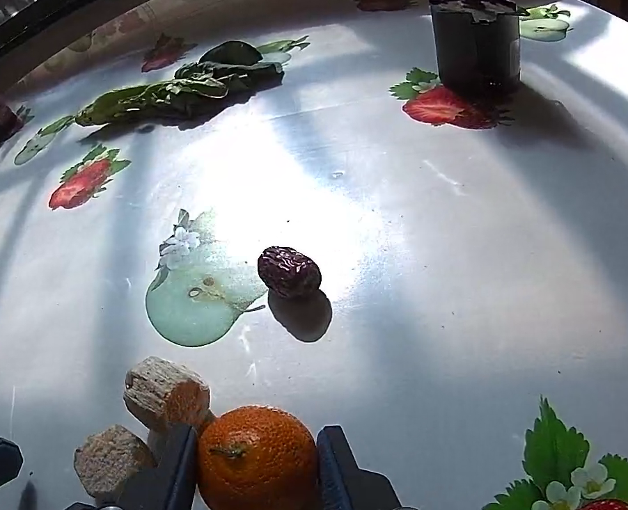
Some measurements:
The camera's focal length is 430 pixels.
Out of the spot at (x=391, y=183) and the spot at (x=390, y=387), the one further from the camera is the spot at (x=391, y=183).
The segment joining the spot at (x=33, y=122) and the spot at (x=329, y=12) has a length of 41 cm.
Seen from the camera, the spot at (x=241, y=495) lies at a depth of 9 cm.
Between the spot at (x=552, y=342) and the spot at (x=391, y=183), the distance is 11 cm.
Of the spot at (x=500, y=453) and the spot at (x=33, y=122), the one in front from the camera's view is the spot at (x=500, y=453).
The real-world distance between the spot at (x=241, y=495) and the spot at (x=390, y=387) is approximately 6 cm.
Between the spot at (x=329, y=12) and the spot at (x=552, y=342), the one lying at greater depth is the spot at (x=329, y=12).
